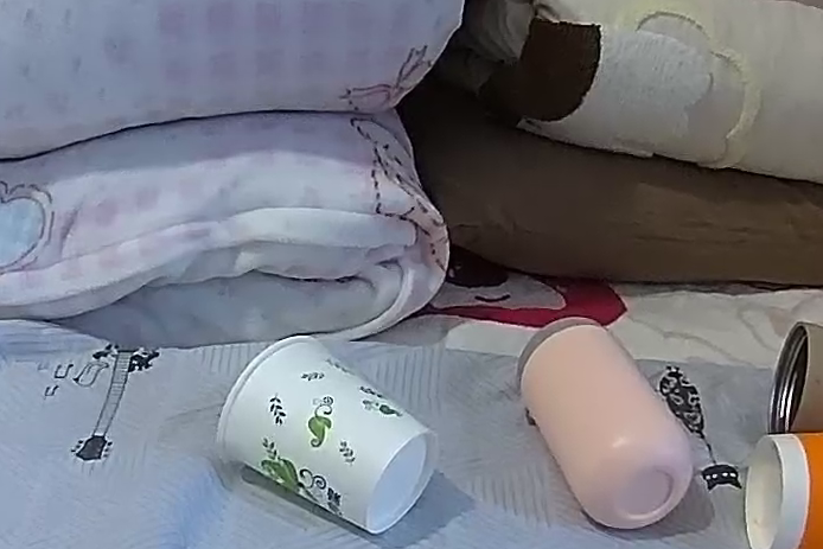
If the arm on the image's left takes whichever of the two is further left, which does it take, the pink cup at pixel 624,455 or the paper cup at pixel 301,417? the paper cup
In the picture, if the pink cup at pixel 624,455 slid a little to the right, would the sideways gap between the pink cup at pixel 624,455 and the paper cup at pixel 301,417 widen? yes
